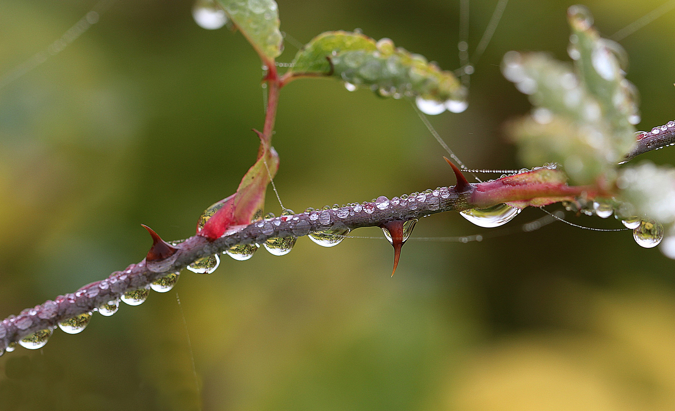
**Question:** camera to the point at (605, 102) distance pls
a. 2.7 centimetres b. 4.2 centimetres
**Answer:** b. 4.2 centimetres

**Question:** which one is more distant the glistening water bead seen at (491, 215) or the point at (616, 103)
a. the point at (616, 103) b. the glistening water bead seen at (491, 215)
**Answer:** b. the glistening water bead seen at (491, 215)

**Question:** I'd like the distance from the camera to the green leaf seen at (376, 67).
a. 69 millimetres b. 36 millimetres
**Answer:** a. 69 millimetres

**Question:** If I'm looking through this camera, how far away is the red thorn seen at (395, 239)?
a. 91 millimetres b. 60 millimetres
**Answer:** b. 60 millimetres

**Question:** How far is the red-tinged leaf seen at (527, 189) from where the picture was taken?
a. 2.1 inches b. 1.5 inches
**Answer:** a. 2.1 inches

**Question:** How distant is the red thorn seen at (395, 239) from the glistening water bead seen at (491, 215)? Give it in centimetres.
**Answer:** 1.7 centimetres

